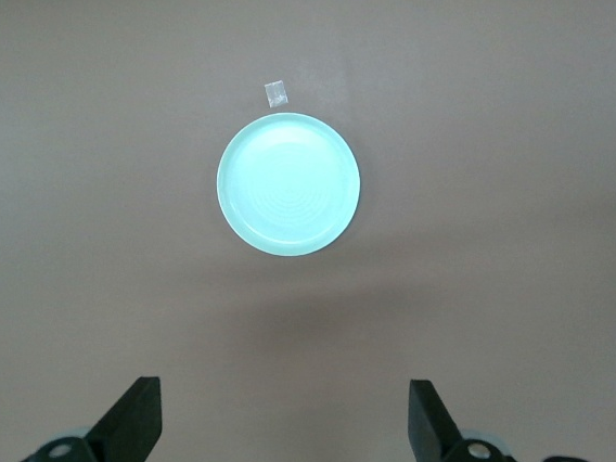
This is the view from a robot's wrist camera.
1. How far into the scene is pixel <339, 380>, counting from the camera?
Maybe 59.3 centimeters.
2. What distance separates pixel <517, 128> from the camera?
Pixel <517, 128> sits about 53.1 centimeters away.
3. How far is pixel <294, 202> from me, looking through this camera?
Approximately 54.2 centimeters.
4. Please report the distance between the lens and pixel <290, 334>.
58.4 centimeters or so.
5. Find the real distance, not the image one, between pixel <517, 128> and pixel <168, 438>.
Around 64.7 centimeters.
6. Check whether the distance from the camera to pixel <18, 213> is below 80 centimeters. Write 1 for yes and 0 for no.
1
